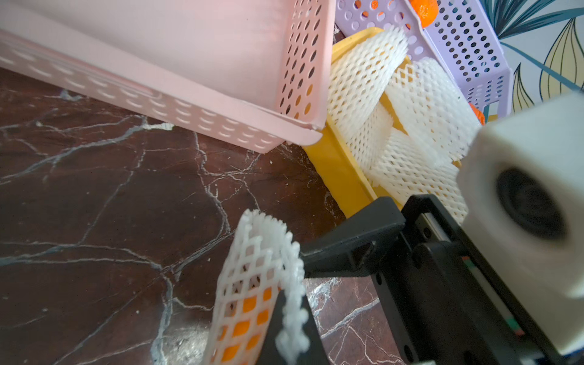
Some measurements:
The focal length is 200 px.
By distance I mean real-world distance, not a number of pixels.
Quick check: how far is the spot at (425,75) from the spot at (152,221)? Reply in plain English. The distance of the spot at (425,75) from the spot at (152,221) is about 10.8 inches.
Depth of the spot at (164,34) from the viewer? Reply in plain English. The distance from the camera to the spot at (164,34) is 6.7 inches.
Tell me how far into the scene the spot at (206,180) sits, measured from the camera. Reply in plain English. Measured from the camera, the spot at (206,180) is 6.8 inches away.
